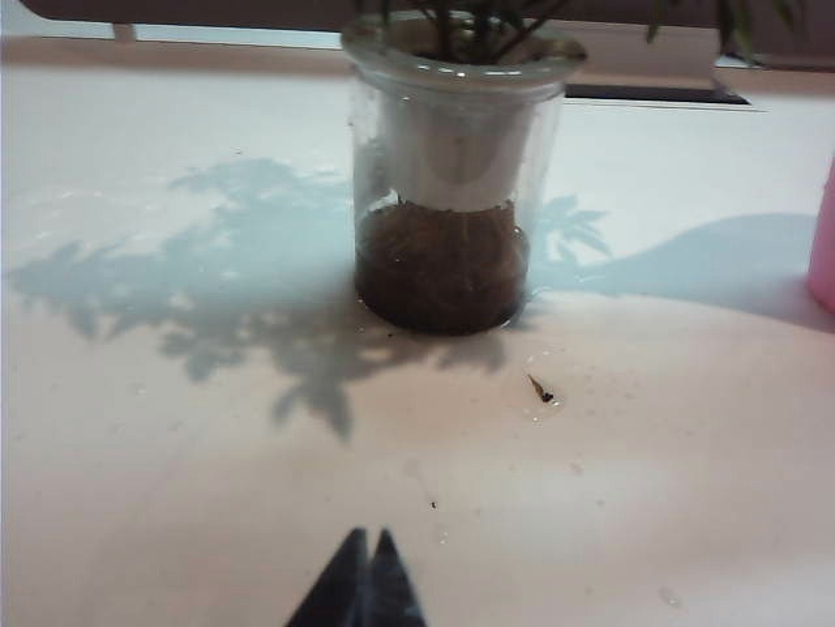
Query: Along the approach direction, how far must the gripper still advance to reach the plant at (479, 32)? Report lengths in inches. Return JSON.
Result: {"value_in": 9.2}
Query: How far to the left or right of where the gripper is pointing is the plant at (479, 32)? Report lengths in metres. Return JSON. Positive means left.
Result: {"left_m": -0.030}
